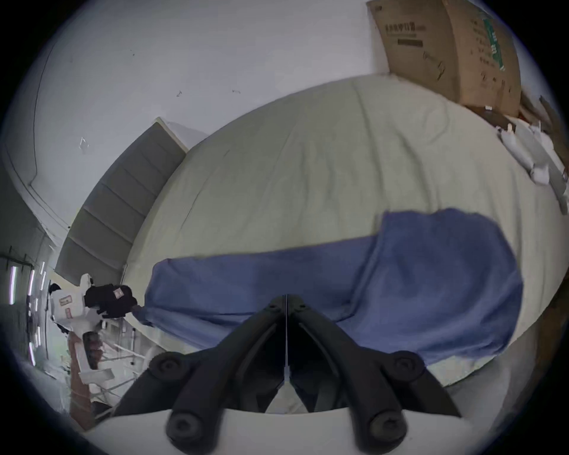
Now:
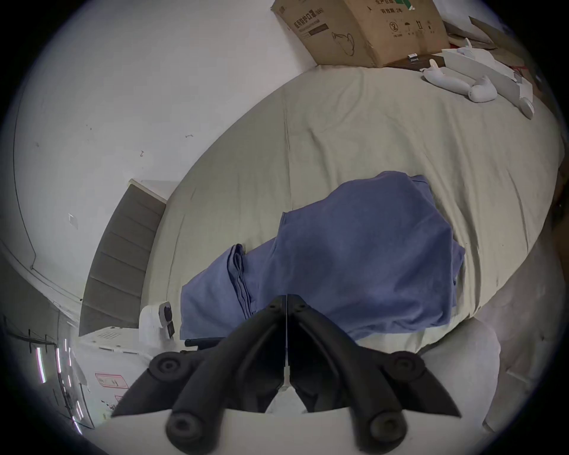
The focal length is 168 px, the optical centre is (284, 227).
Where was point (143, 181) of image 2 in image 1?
[170, 122]
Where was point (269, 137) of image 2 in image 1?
[344, 122]
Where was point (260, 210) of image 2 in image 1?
[339, 197]
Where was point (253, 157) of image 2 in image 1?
[324, 135]
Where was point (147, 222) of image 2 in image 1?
[161, 167]
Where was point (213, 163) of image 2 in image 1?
[261, 126]
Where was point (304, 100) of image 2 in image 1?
[384, 101]
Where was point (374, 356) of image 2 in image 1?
on the gripper
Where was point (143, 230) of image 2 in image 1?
[155, 174]
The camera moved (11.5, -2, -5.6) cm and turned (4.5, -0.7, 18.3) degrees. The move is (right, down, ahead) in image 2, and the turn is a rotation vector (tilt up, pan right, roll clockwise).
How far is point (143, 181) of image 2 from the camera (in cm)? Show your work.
Same point in image 1: (170, 122)
Lens distortion: too large to triangulate
Depth ≈ 99.6 cm
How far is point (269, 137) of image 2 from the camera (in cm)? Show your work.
Same point in image 1: (344, 122)
Lens distortion: too large to triangulate
Depth ≈ 44.1 cm
